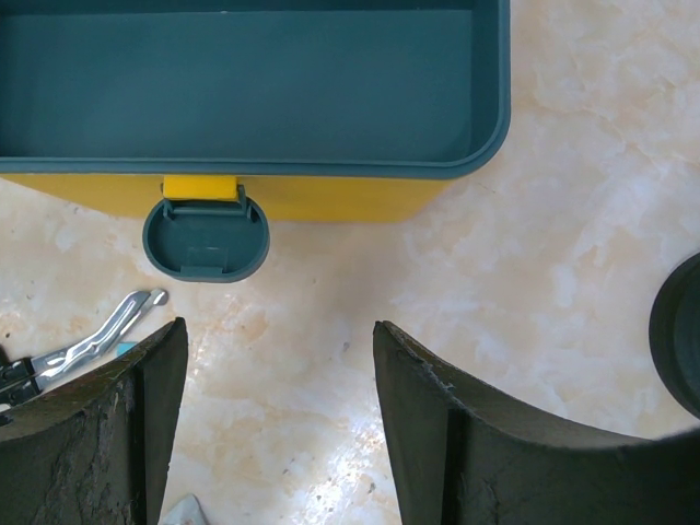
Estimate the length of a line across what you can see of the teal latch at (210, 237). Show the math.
True size ≈ 4.8 cm
Opposite edges: (146, 249), (267, 228)
Apparent size = √((267 - 146)² + (249 - 228)²) = 123 px
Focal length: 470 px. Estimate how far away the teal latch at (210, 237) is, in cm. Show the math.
Depth = focal length × true size / apparent size = 470 × 4.8 / 123 = 18.3 cm
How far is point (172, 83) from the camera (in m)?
0.195
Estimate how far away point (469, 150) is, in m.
0.181
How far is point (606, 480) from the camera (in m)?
0.046
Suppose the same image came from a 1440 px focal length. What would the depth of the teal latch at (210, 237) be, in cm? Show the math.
Depth = focal length × true size / apparent size = 1440 × 4.8 / 123 = 56.2 cm
